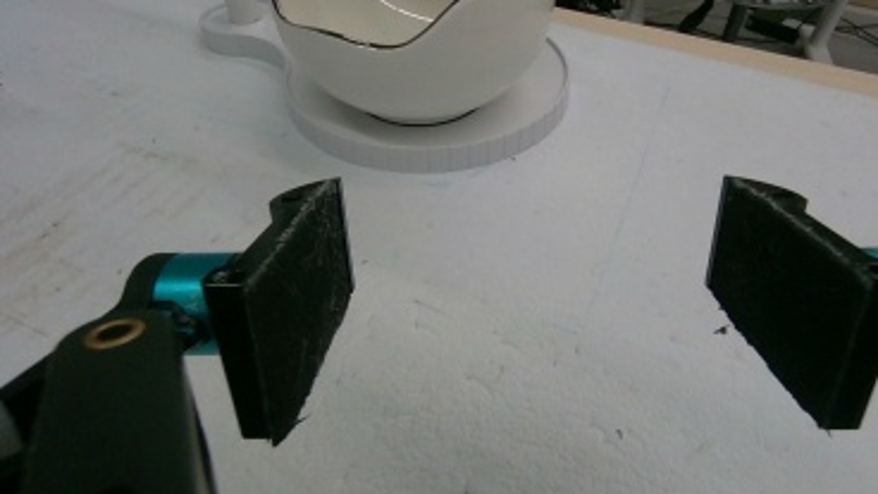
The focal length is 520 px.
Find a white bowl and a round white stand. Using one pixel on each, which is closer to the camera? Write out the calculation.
White bowl: at (406, 58), depth ≈ 21.1 cm
Round white stand: at (483, 137), depth ≈ 26.2 cm
Comparison: 21.1 < 26.2
Closer: white bowl
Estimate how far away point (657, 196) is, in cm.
25.2
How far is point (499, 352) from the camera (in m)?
0.191
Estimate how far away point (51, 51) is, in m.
0.338
